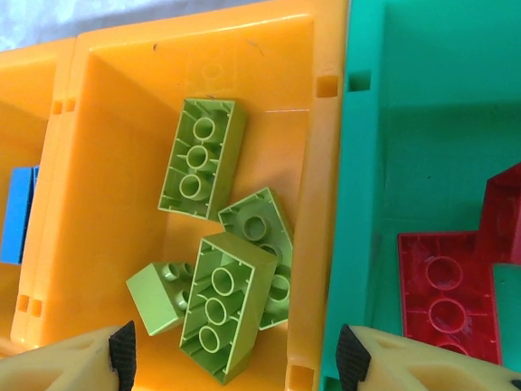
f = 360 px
Operator: Of the lime green brick at (234, 271) and the small blue brick at (21, 180), is the lime green brick at (234, 271) the one that isn't nearer the camera?
(1) yes
(2) no
Robot: 2
Operator: If the small blue brick at (21, 180) is the target, is a rightward correction in the camera view the wrong move?
(1) no
(2) yes
Robot: 2
Operator: If a spotlight crossed the photo starting at the right edge, would it light the small blue brick at (21, 180) after or before lighting the centre?
(1) after
(2) before
Robot: 1
Operator: To stretch a string straight from the camera to one object, which needs the longer string, the lime green brick at (234, 271) or the small blue brick at (21, 180)?
(1) the small blue brick
(2) the lime green brick
Robot: 1
